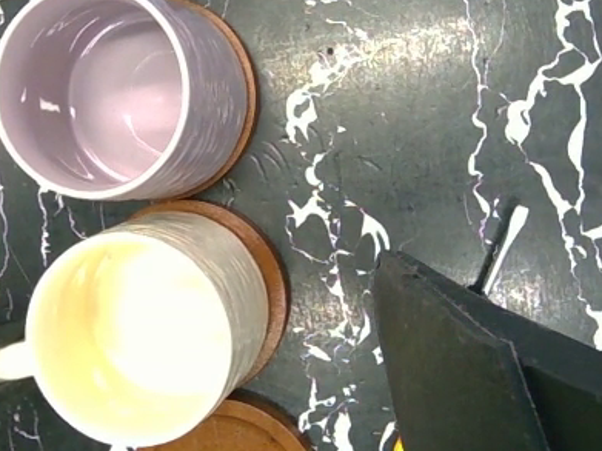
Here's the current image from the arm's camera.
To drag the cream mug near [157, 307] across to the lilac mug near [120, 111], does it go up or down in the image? Up
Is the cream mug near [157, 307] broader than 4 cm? Yes
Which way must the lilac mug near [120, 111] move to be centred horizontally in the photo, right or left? Right
